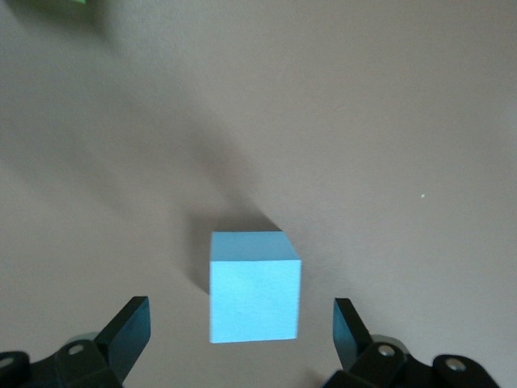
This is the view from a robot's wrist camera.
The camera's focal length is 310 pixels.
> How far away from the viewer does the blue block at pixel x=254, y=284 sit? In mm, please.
204
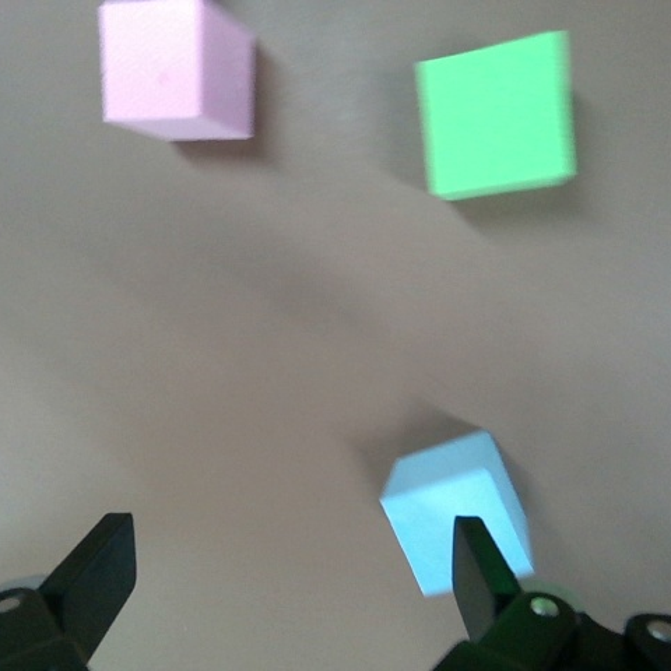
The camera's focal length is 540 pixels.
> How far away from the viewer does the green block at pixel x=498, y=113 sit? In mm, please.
242
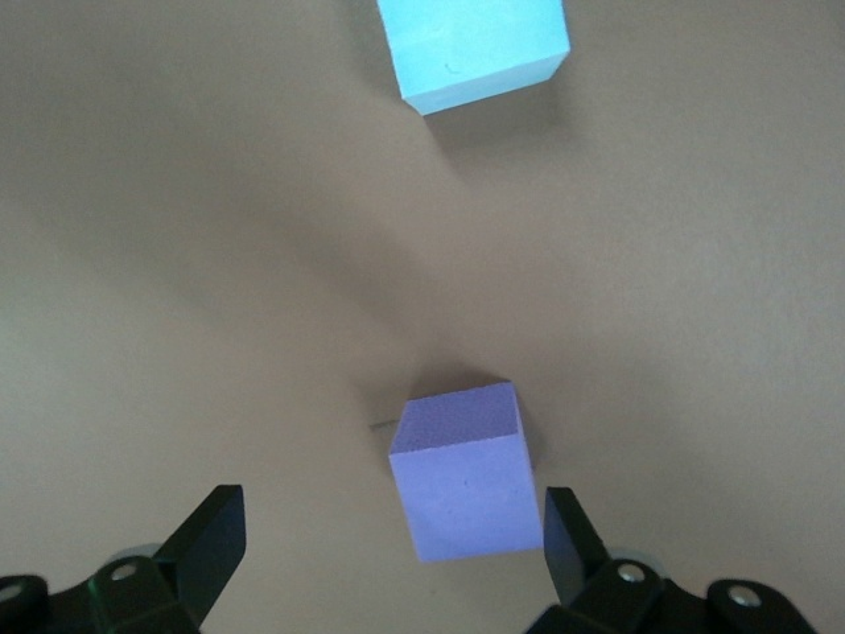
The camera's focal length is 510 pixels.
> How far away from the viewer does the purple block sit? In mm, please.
222
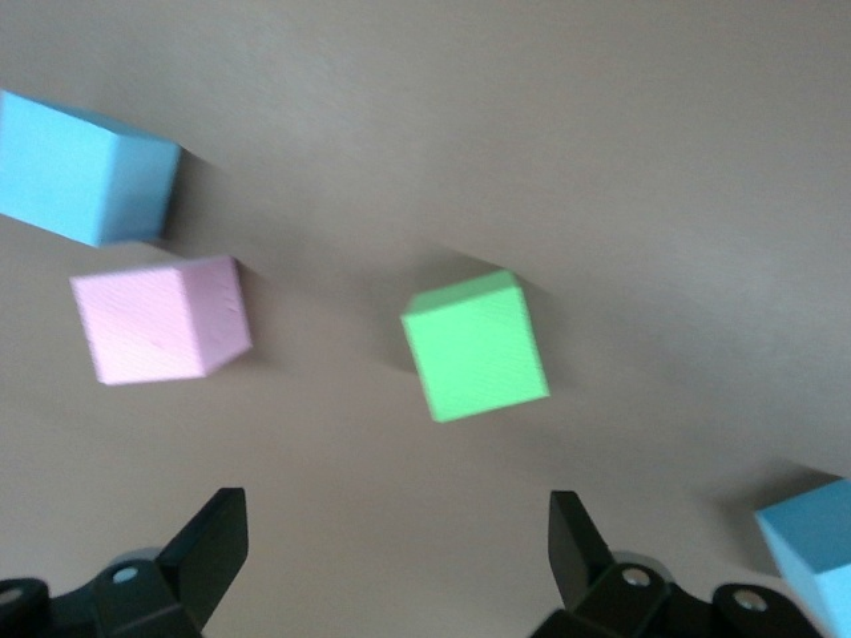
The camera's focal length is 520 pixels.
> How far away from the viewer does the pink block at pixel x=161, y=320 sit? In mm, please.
274
